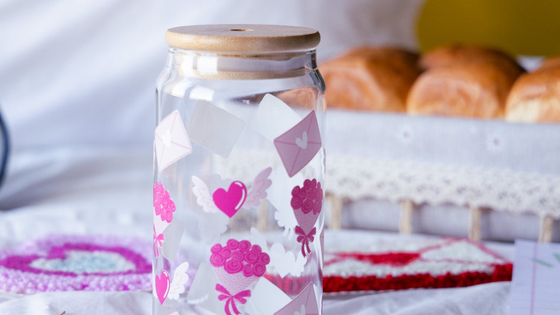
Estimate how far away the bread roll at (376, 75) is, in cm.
100.3
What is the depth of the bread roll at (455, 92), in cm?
95.9
